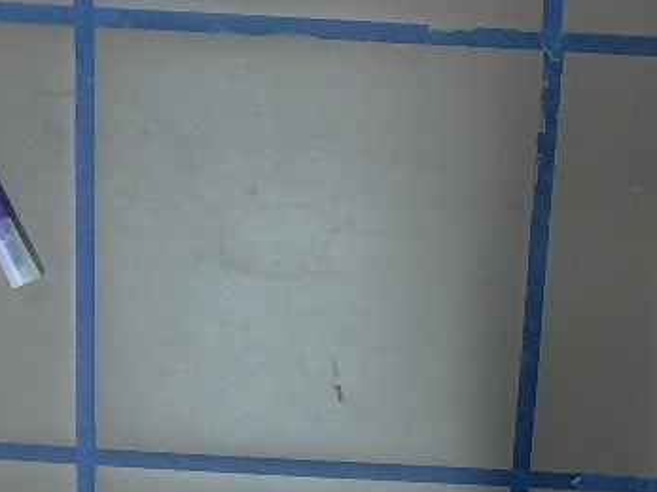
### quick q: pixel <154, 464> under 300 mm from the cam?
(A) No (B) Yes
A

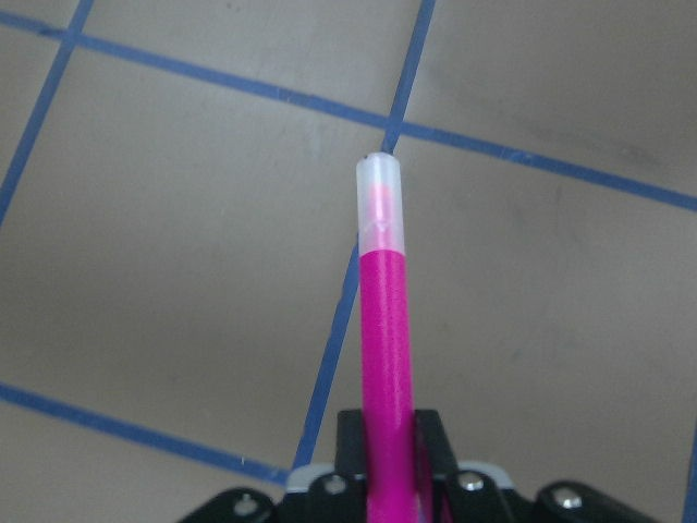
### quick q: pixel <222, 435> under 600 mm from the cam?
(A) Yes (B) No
A

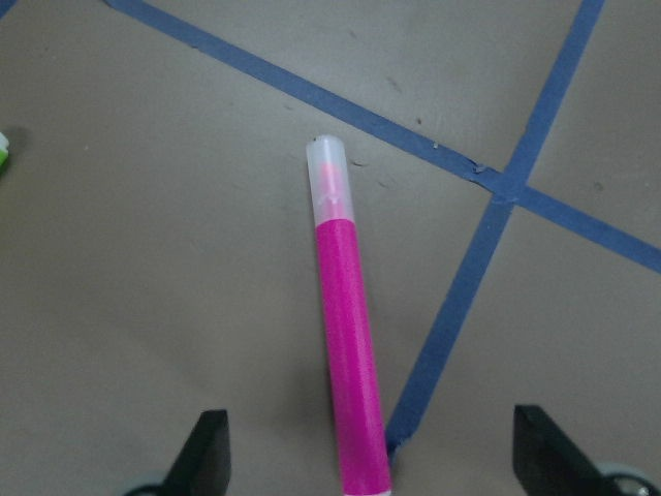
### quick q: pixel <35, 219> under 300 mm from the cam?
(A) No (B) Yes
B

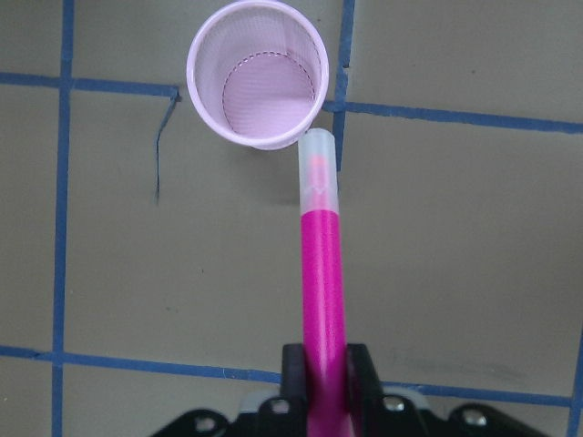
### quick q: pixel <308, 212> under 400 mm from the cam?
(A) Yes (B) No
A

